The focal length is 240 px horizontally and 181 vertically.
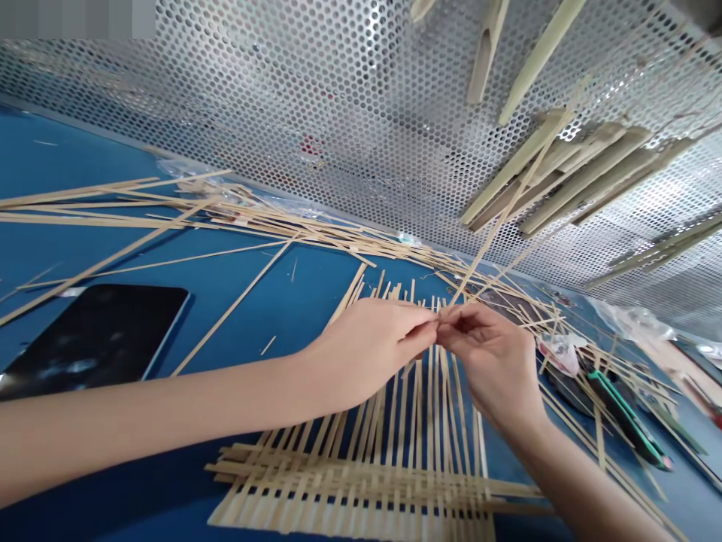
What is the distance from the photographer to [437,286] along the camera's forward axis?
439mm

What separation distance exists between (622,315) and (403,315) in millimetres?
971

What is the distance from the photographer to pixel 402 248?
1.639 feet

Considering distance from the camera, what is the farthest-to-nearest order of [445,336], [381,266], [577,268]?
1. [577,268]
2. [381,266]
3. [445,336]

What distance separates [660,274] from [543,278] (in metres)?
0.310

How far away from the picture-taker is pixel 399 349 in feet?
0.468

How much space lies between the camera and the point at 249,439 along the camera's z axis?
0.613ft

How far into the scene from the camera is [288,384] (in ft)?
0.433

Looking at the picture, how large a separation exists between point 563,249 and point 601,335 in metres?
0.288

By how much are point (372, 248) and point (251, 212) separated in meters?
0.220

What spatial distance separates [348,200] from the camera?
50.7cm

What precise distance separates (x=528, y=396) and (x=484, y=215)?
442 millimetres

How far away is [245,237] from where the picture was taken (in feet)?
1.234

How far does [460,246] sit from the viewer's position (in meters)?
0.559

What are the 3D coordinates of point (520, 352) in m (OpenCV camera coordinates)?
(0.116, 0.078, 0.160)

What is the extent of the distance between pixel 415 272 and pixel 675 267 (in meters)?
0.725

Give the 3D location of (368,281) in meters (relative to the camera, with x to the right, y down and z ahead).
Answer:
(0.015, 0.023, 0.385)

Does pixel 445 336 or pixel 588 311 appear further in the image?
pixel 588 311

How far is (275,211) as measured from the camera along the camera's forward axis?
1.453ft

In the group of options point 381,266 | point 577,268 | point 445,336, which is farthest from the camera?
point 577,268

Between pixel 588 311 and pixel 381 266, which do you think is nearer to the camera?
pixel 381 266

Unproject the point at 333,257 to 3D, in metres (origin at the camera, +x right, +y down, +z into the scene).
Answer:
(-0.043, -0.029, 0.399)
